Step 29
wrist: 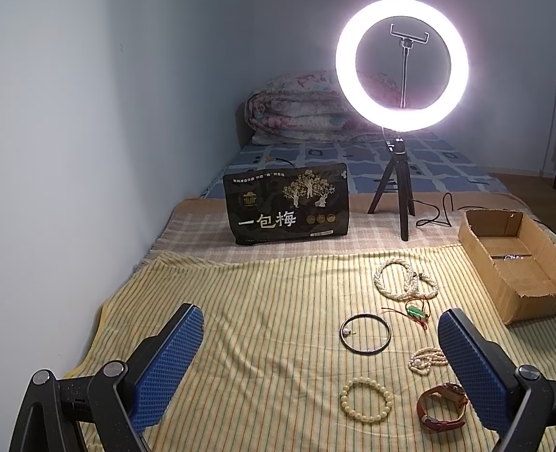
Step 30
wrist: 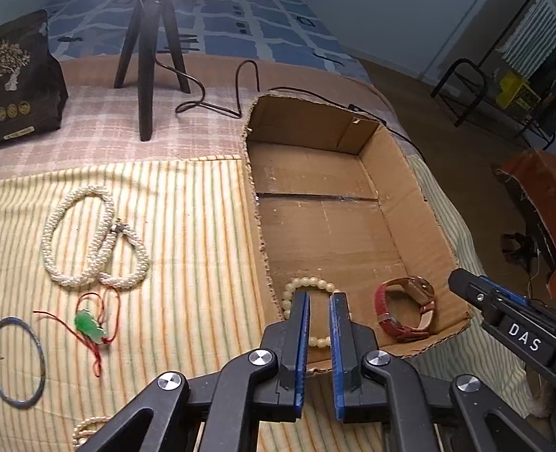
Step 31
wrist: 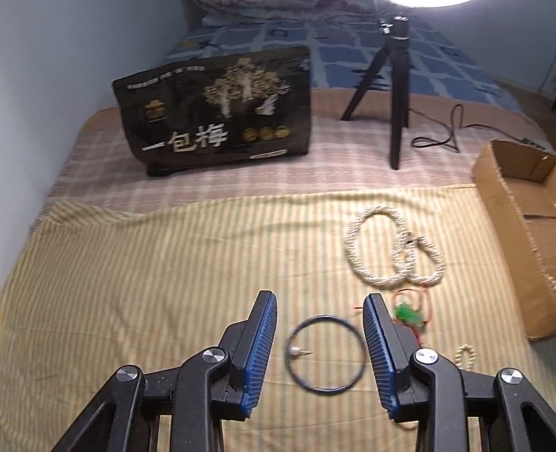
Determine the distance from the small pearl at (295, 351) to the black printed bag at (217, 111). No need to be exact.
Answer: 0.27 m
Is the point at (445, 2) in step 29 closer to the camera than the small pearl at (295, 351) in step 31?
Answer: no
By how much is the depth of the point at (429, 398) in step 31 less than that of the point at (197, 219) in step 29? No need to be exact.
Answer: 0.64 m
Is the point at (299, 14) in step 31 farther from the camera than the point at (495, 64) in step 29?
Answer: no
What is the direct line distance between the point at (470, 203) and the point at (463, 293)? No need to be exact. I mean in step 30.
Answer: 1.11 m
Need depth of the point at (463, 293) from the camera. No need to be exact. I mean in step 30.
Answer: 0.17 m
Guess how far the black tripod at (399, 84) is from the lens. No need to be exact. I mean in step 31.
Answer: 0.31 m
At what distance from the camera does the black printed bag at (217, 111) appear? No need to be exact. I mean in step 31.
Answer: 0.33 m
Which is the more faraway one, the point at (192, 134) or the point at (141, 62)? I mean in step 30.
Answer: the point at (192, 134)
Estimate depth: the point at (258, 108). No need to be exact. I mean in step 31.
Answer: 0.33 m
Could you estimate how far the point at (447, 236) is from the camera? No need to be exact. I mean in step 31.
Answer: 0.29 m
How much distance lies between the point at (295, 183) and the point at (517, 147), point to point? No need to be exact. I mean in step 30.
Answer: 2.59 m
